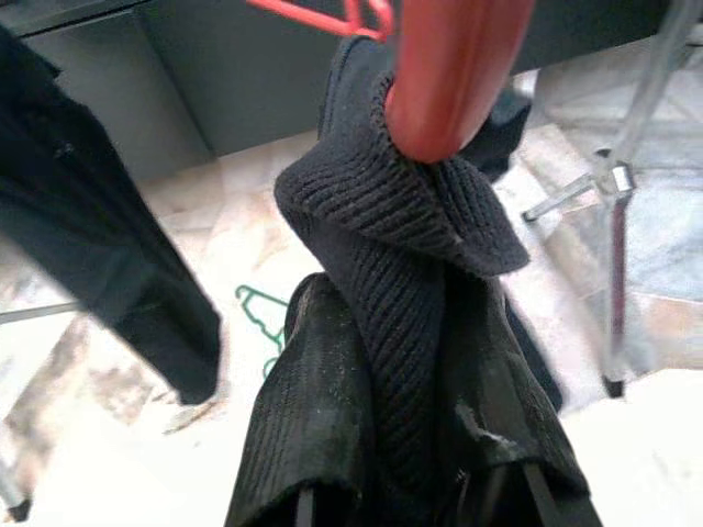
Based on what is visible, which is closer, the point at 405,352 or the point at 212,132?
the point at 405,352

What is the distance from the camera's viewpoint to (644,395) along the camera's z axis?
27.19 inches

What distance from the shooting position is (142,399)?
0.84 m

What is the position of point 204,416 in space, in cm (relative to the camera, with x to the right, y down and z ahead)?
(-28.0, 28.2, 80.6)

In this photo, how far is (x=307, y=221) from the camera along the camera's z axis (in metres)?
0.07

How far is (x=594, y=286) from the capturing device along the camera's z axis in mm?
808

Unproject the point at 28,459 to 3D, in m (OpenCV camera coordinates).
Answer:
(-0.614, 0.367, 0.820)

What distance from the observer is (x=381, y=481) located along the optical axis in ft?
0.20

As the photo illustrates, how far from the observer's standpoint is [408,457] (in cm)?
6.1

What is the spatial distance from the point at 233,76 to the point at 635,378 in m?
0.84

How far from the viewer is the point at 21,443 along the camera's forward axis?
0.84 meters

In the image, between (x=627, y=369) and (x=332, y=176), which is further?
(x=627, y=369)

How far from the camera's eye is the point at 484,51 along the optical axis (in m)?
0.06

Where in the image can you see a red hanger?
(456, 66)

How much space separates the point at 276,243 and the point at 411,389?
965mm

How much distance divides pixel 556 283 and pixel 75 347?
98.6 centimetres

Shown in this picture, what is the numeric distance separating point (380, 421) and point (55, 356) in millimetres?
1100

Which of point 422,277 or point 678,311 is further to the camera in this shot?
point 678,311
